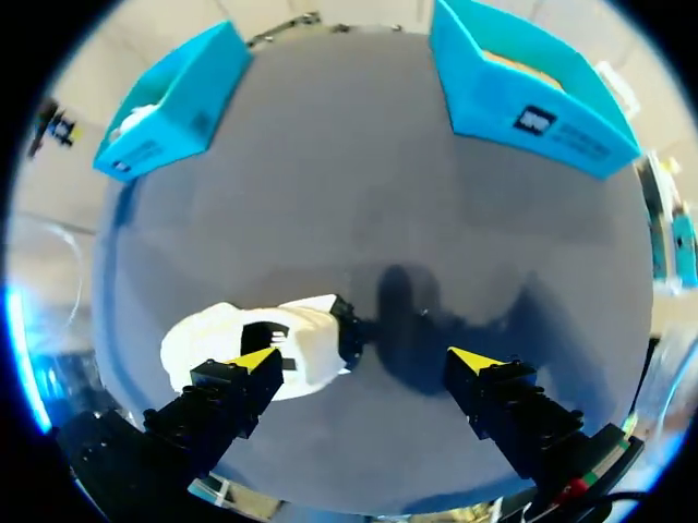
distance from camera to pixel [370, 442] (inches): 9.6
depth of pixel [346, 270] (inches): 10.5
depth of pixel [321, 404] (inches): 10.0
pixel [323, 158] depth value (inches): 11.0
pixel [460, 144] depth value (inches): 10.6
measured distance pixel [370, 442] to pixel [460, 144] (inches): 17.0
camera depth of pixel [459, 204] (inches): 10.4
